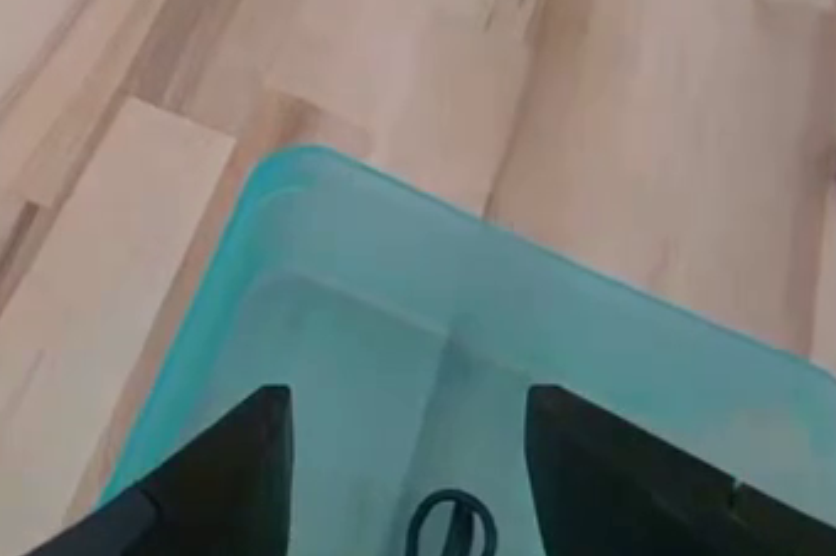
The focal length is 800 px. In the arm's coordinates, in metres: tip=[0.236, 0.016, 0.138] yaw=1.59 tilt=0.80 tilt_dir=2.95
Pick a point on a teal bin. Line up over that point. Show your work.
Teal bin: at (286, 281)
Going straight down, the gripper lands at: (281, 548)
Error right in the image ≈ -0.002 m
Error up in the image ≈ 0.085 m
Image right, in the arm's axes = (cos(yaw), sin(yaw)) = (cos(1.59), sin(1.59)) = (-0.019, 1.000)
Image up, in the arm's axes = (-sin(yaw), cos(yaw)) = (-1.000, -0.019)
Move = error right * image right + error up * image up = -0.002 * (-0.019, 1.000) + 0.085 * (-1.000, -0.019) = (-0.085, -0.004) m
Goal = tip + move = (0.236, 0.016) + (-0.085, -0.004) = (0.151, 0.012) m
Distance to move = sqrt((-0.085)^2 + (-0.004)^2) = 0.085 m
Already lined up (within 0.02 m)? 0.085 >= 0.02, so no
